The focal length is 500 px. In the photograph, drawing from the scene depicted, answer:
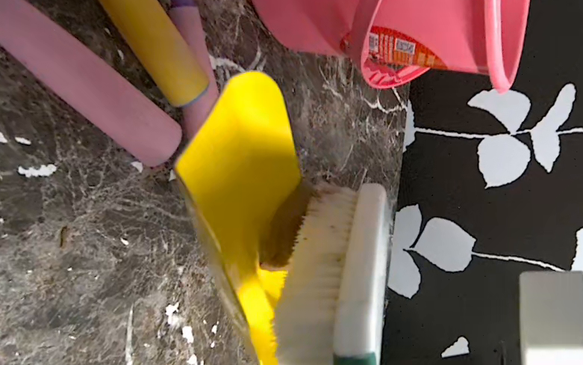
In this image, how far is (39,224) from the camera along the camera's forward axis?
255mm

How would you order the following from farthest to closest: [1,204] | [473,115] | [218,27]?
[473,115]
[218,27]
[1,204]

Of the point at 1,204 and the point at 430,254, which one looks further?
the point at 430,254

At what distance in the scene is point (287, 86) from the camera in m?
0.442

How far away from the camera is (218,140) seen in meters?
0.147

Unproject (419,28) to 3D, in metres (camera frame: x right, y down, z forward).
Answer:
(0.082, -0.088, 0.319)

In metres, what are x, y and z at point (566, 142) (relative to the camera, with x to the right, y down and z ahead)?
(0.406, -0.056, 0.697)

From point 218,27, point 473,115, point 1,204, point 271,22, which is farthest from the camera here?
point 473,115

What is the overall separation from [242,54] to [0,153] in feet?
0.606

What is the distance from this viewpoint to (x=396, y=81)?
0.415m

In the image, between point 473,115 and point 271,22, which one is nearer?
point 271,22

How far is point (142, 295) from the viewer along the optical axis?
1.013 feet

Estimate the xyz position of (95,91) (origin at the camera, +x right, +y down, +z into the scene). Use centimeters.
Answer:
(-8.2, -3.5, 24.4)

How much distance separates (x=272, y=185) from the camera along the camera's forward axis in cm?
16.8

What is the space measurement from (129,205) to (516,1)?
336 mm

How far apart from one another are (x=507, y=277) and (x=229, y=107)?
0.678m

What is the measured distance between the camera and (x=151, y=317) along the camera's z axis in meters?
0.317

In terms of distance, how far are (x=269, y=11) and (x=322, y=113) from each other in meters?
0.138

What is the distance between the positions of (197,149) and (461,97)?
0.720 metres

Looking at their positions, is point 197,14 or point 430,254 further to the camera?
point 430,254

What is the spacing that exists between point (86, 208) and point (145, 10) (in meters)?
0.095

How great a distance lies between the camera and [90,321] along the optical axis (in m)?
0.279

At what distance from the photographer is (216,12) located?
0.358 m
